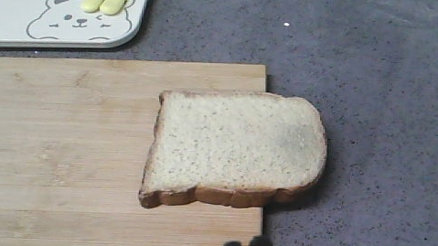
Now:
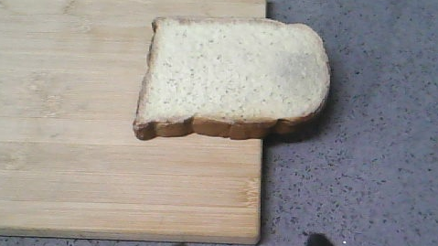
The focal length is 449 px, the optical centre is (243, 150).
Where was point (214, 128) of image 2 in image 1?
[216, 197]
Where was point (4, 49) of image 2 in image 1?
[18, 120]
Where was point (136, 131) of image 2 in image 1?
[141, 199]
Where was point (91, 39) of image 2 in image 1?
[101, 110]
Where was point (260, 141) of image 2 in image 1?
[260, 209]
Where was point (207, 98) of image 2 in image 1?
[209, 167]
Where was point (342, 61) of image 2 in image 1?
[338, 131]
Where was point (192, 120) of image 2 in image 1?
[195, 189]
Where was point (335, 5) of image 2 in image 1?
[330, 77]
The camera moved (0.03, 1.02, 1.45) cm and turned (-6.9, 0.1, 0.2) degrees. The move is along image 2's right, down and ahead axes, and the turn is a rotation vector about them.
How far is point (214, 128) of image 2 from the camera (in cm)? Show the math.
Match in image 1: (216, 197)
Lens distortion: small
Without the rotation = (216, 197) rotated by (6.9, -0.1, -0.2) degrees = (215, 143)
Shift in y = 143 - 128 = 15 px
Pixels from centre = 143 - 150 = -7 px
Depth = (focal length * move down - pixels from centre * move ahead) / shift = (449 * 1.02 - (-7) * 1.45) / 15 = (457.98 - (-10.15)) / 15 = 468.13 / 15 = 31.2 cm
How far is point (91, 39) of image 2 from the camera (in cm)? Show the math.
Match in image 1: (101, 110)
Lens distortion: small
Without the rotation = (101, 110) rotated by (6.9, -0.1, -0.2) degrees = (97, 55)
Shift in y = 55 - 39 = 16 px
Pixels from centre = 55 - 150 = -95 px
Depth = (focal length * move down - pixels from centre * move ahead) / shift = (449 * 1.02 - (-95) * 1.45) / 16 = (457.98 - (-137.75)) / 16 = 595.73 / 16 = 37.2 cm
